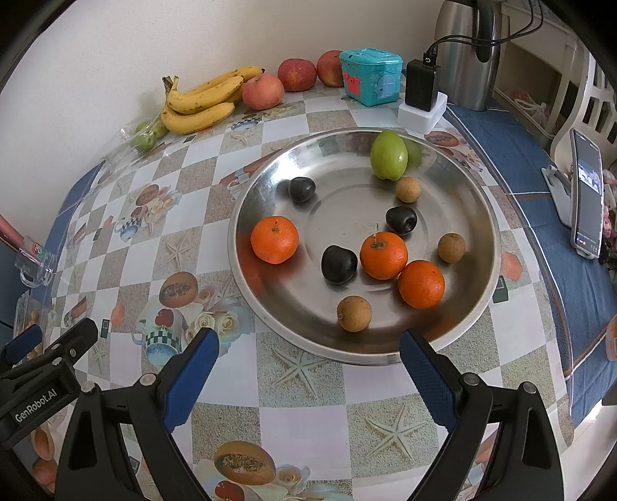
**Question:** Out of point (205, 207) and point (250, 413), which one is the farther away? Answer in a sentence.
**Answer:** It would be point (205, 207).

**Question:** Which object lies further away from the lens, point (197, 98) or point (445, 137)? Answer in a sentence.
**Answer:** That's point (197, 98).

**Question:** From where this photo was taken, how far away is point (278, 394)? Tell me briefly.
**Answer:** 16.0 centimetres or so.

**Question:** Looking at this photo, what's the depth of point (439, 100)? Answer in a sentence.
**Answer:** It's roughly 24.8 centimetres from the lens.

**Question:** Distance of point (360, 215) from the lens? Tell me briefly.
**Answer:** 21.5 centimetres, roughly.

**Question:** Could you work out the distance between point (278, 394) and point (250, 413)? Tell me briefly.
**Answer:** Estimated: 2.9 centimetres.

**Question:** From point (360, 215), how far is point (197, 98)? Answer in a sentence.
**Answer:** I'd say 36.1 centimetres.

